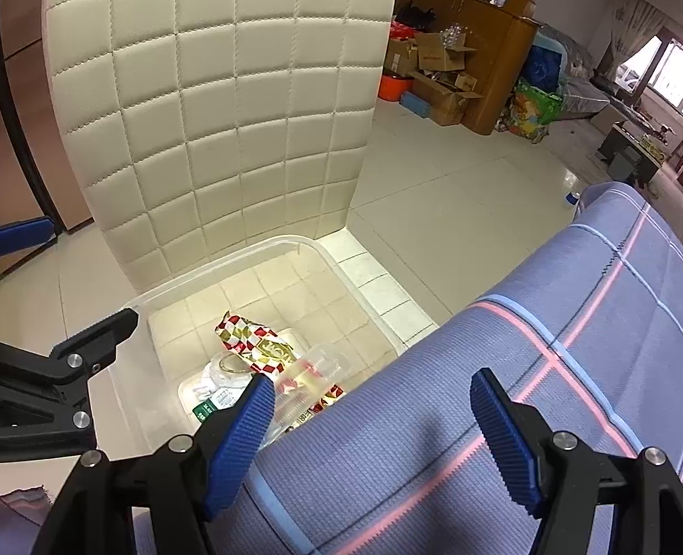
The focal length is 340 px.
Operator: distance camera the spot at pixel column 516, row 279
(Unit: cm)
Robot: 22 cm
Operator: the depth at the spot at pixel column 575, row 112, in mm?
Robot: 2701 mm
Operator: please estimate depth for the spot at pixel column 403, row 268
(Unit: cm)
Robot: 124 cm
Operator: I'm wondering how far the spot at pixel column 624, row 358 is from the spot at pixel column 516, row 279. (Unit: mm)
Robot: 105 mm
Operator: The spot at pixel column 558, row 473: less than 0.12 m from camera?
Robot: yes
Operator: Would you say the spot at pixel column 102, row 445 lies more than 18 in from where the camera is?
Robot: yes
